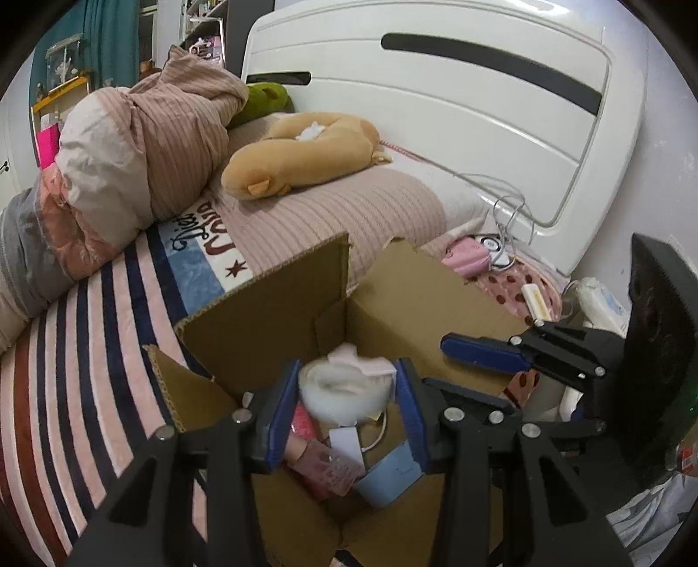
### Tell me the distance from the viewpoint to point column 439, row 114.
Roughly 46.8 cm.

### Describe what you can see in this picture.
Black and blue gripper jaws hold a white object over an open cardboard box of small items, with a bed behind it that has a white headboard, bedding and a tan plush toy.

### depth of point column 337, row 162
Roughly 42.5 cm.

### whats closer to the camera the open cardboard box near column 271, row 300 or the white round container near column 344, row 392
The white round container.

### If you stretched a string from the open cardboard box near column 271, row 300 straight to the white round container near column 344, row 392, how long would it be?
Roughly 8.9 cm.

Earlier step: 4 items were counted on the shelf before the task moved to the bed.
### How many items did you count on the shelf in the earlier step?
I counted 4 items on the shelf.

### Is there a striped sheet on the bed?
Yes, the bed has a striped sheet on it.

